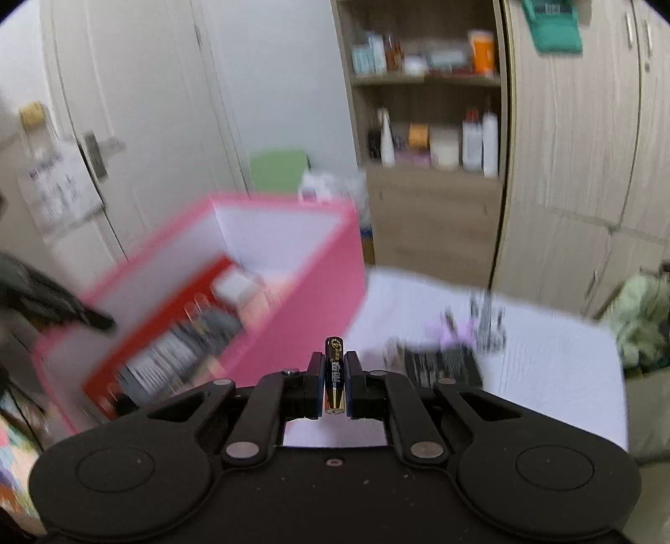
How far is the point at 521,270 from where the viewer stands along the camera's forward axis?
2.997 ft

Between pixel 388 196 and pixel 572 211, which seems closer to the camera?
pixel 572 211

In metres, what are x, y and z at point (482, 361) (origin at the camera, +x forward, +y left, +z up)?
(0.262, -0.139, -0.066)

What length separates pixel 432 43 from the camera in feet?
2.668

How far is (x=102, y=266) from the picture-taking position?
1.040 meters

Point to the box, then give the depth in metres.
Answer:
(292, 301), 0.203 metres

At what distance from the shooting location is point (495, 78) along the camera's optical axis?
635 millimetres

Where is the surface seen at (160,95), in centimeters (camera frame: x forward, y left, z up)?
(106.0, 78.8, 89.1)

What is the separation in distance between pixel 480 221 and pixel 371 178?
39.2cm

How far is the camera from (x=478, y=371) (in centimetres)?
24.3

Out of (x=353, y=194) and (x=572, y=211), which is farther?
(x=353, y=194)

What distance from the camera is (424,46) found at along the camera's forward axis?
2.730 feet

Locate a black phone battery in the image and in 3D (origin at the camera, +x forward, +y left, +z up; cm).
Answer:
[440, 366], at (25.3, -9.2, -6.5)

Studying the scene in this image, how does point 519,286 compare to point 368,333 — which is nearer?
point 368,333

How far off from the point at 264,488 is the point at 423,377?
22.1 cm

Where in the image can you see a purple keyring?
(443, 330)

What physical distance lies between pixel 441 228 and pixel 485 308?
2.475ft

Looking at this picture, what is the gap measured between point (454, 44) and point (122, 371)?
49.12 inches

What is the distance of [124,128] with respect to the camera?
967 mm

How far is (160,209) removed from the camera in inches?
49.19
